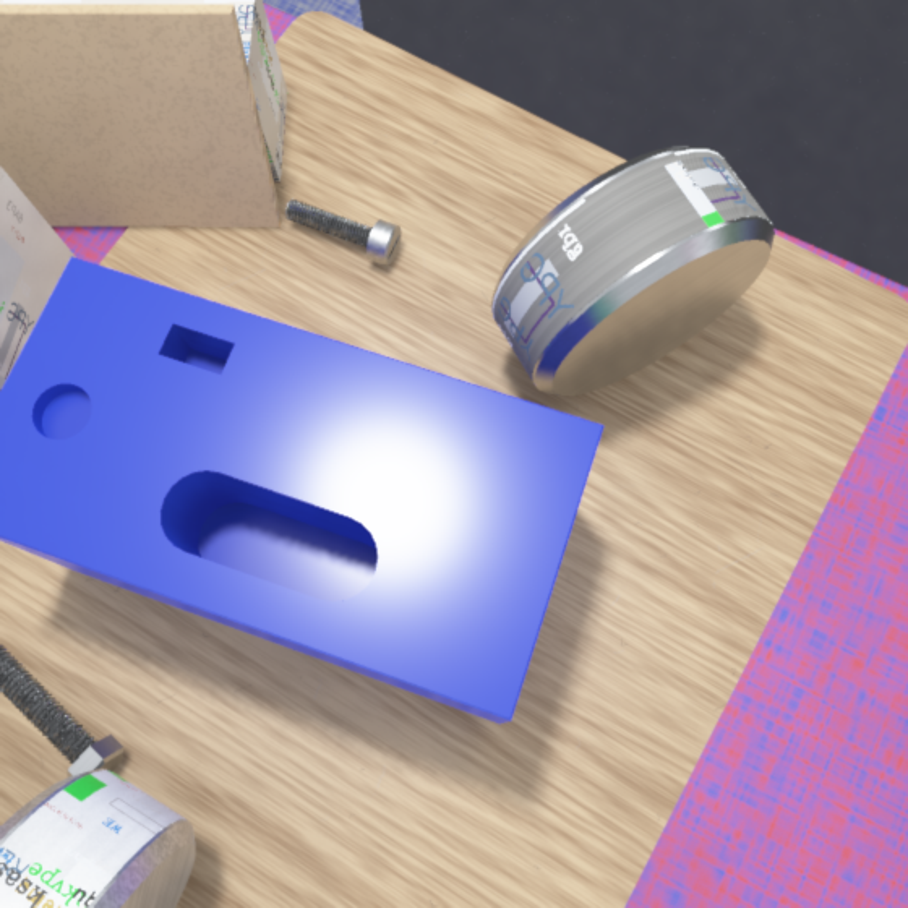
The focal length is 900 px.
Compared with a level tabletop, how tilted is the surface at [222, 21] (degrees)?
73
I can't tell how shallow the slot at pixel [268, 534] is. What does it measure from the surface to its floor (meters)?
0.034
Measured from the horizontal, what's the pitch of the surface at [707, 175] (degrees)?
28
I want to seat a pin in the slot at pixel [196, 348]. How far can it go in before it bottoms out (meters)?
0.017
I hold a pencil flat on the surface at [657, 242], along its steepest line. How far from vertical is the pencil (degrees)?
84
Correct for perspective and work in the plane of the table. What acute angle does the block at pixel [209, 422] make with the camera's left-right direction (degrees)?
19
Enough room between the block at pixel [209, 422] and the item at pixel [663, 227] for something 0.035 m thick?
no
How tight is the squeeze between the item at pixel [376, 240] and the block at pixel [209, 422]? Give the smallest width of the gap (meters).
0.061
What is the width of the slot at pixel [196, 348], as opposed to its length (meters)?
0.010
